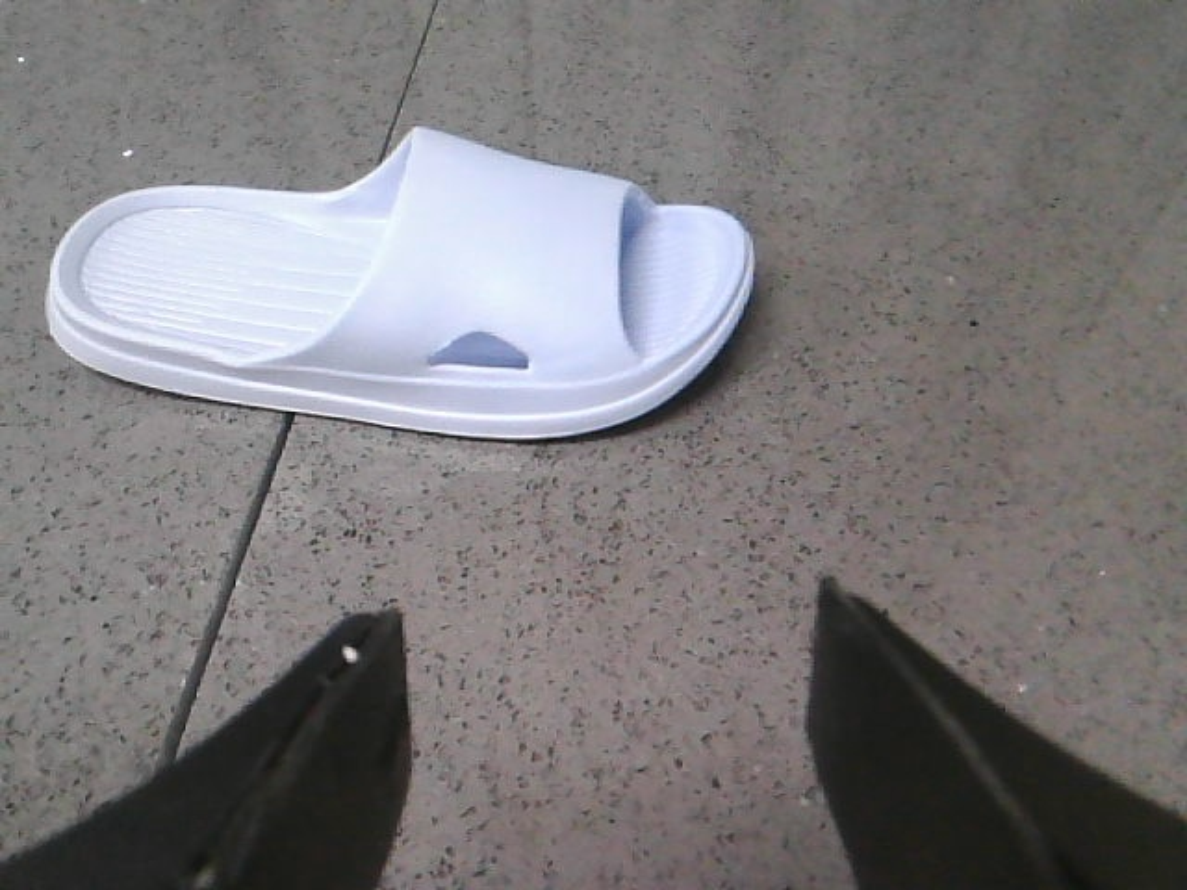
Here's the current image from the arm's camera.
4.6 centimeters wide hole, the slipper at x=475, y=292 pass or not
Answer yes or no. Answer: No.
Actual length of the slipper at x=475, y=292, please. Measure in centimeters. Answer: Estimated 22.9 centimeters.
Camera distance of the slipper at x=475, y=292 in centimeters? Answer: Close to 28.1 centimeters.
